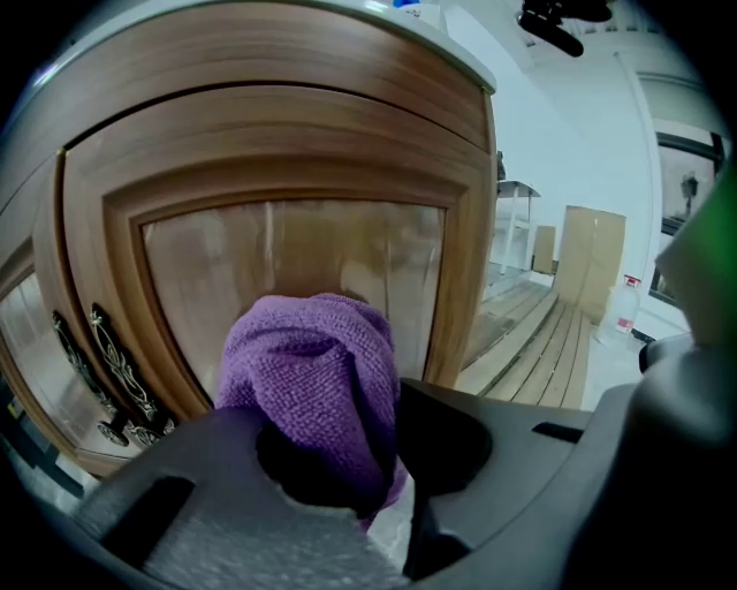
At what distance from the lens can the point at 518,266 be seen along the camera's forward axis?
57.58 inches

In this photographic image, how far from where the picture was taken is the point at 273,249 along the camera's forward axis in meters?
0.07

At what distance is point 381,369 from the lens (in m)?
0.07

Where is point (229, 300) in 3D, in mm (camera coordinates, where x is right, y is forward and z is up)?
(-64, 69, -3)

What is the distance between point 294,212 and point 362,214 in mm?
34

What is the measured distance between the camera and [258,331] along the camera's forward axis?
58 mm

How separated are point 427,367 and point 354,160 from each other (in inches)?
6.78

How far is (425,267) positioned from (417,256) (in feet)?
0.04

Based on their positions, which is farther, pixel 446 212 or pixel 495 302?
pixel 495 302

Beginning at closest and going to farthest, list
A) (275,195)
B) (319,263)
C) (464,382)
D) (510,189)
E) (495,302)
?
(275,195) < (319,263) < (464,382) < (495,302) < (510,189)

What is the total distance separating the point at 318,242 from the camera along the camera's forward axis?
80 mm

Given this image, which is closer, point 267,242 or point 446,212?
point 267,242

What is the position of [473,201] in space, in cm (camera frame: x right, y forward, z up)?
(7.9, 10.9, 6.9)

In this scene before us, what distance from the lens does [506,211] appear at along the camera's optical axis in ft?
4.58

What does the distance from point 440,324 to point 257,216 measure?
144 mm

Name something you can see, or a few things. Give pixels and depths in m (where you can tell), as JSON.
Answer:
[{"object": "purple cloth", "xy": [313, 363]}, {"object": "brown cabinet door", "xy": [232, 248], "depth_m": 0.063}]

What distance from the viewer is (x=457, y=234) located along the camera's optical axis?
11.4cm

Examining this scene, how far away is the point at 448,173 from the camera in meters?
0.09
